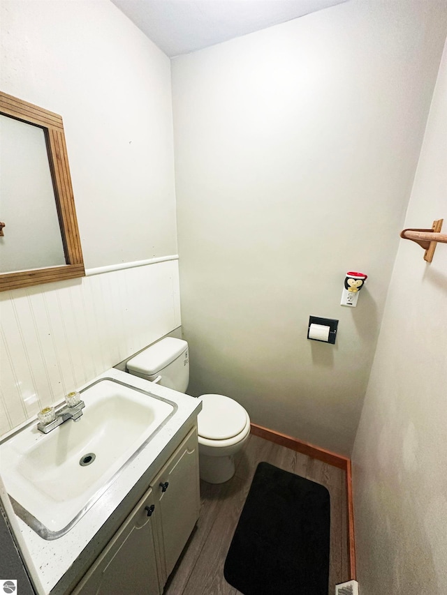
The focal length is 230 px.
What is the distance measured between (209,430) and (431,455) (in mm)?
1015

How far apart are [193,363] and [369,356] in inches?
48.4

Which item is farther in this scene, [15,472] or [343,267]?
[343,267]

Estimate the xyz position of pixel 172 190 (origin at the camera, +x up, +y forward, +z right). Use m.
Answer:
(0.71, 1.55, -0.34)

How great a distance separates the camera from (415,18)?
928 mm

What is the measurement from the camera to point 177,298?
175cm

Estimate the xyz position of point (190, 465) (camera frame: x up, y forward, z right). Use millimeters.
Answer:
(-760, 1056, -150)

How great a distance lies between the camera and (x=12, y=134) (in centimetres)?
81

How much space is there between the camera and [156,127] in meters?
1.36

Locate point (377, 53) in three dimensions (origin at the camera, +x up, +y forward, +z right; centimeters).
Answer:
(105, 100, 66)

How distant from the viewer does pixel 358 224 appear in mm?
1194

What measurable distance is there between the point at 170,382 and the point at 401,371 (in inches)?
46.2

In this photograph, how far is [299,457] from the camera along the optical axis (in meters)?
1.66

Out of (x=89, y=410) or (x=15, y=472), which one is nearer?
(x=15, y=472)

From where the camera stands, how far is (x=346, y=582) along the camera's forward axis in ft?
3.36

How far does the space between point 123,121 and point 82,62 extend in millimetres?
233

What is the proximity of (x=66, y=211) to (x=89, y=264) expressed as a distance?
0.79ft

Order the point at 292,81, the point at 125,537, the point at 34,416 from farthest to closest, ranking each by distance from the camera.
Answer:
the point at 292,81 > the point at 34,416 > the point at 125,537

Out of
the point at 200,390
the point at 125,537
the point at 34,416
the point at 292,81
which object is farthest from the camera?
the point at 200,390

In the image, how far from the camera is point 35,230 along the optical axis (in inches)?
36.1

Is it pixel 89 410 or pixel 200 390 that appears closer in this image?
pixel 89 410

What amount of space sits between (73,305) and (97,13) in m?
1.24

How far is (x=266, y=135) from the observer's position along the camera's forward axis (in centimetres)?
126
